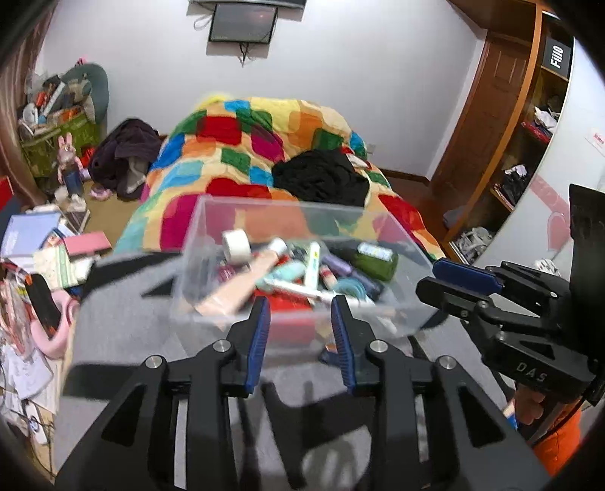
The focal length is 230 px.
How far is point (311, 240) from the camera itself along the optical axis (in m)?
0.317

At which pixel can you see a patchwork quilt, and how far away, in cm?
(242,151), 68.8 cm

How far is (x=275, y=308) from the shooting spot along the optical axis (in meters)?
0.208

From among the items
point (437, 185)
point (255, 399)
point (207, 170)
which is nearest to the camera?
point (255, 399)

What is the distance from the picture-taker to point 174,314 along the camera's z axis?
0.129 m

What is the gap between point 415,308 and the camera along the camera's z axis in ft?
0.626

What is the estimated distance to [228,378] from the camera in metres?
0.065

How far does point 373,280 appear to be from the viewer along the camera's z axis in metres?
0.270

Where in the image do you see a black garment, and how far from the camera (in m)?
(321, 178), 0.693 m

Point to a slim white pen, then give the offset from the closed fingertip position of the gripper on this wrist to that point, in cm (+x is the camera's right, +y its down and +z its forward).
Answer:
[321,295], offset (1.9, 1.5, 9.0)

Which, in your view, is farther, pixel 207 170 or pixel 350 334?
pixel 207 170

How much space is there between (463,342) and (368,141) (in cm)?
198.6

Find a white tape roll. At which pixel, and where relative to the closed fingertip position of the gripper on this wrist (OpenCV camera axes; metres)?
(236,246), offset (-0.074, -0.032, 0.123)

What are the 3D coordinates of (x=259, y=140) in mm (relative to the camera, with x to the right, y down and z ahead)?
(-149, -353, 733)

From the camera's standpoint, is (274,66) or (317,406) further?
(274,66)

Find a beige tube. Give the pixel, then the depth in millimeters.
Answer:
(235, 291), 216 millimeters

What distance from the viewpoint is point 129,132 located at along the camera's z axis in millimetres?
634

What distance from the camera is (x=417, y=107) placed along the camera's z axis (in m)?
1.670

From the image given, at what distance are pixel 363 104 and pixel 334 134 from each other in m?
1.066

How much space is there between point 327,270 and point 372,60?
1824 millimetres

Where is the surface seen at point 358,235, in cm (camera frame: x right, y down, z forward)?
(8.0, -1.1, 33.0)

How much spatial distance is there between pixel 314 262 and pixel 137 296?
0.699 feet

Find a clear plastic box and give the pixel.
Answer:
(287, 206)
